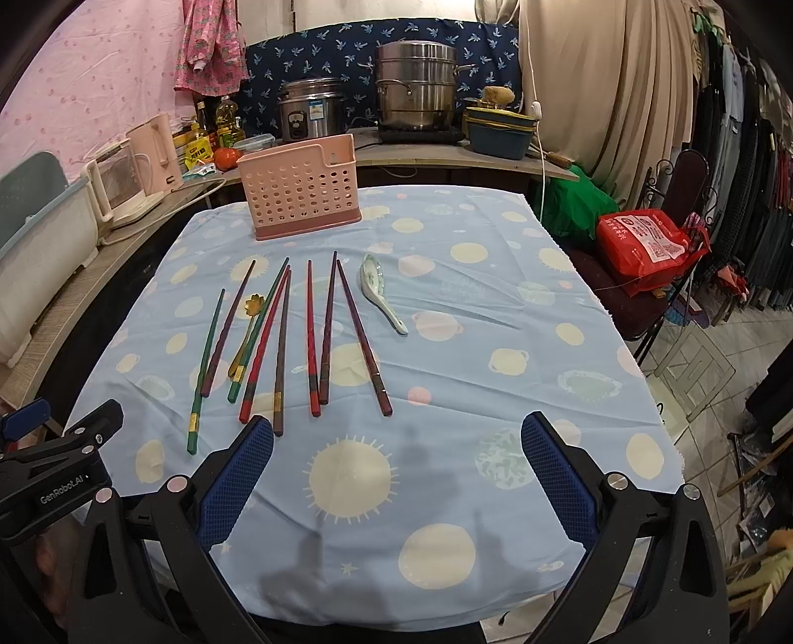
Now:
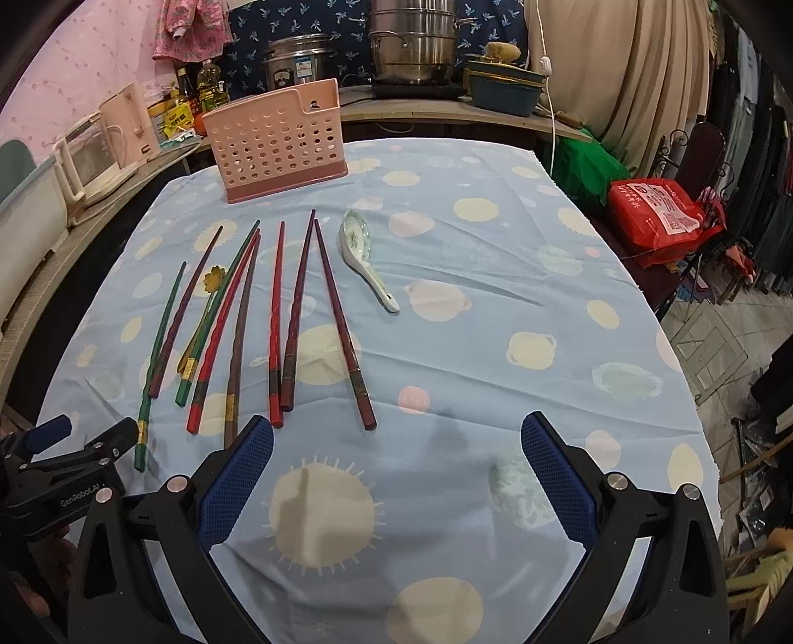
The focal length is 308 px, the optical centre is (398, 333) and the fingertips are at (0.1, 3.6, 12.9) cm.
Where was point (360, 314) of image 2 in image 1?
[378, 335]
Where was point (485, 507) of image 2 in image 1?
[474, 473]
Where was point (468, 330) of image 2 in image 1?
[461, 347]
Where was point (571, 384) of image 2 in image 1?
[543, 387]
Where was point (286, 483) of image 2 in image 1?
[323, 456]
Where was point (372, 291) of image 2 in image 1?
[387, 319]
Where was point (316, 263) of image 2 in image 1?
[341, 296]
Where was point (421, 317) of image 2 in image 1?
[424, 338]
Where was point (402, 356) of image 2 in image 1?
[411, 366]
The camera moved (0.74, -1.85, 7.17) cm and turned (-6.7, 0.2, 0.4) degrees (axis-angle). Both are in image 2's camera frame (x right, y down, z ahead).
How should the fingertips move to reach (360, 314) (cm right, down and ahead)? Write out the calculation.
Match in image 1: (378, 335)
Lens distortion: small
Corrected for the turn = (378, 335) rotated by (6.7, -0.2, -0.4) degrees = (377, 299)
Disparity in x = 377 − 360 = 17 px
Pixels from centre = 377 − 398 = -21 px
Depth = (focal length × move right − pixels from centre × move ahead) ÷ disparity = (308 × 0.74 − (-21) × 7.17) ÷ 17 = (227.92 − (-150.57)) ÷ 17 = 378.49 ÷ 17 = 22.3 cm
Right of the camera = (x − centre x) × depth ÷ focal length = (360 − 398) × 22.3 ÷ 308 = -2.8 cm
Down from the camera = (y − centre y) × depth ÷ focal length = (314 − 333) × 22.3 ÷ 308 = -1.4 cm
Offset = (right, down, depth) − fingertips = (-2.8, -1.4, 22.3) − (0.1, 3.6, 12.9) = (-2.9, -5.0, 9.4) cm
Between the fingers? no
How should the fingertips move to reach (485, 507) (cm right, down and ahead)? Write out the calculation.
Match in image 1: (474, 473)
Lens distortion: too large to triangulate
Estimated depth ≈ 14.5 cm
Right of the camera ≈ 4.8 cm
Down from the camera ≈ 9.6 cm
Offset = (right, down, depth) − fingertips = (4.8, 9.6, 14.5) − (0.1, 3.6, 12.9) = (4.7, 6.0, 1.6) cm
Between the fingers? no
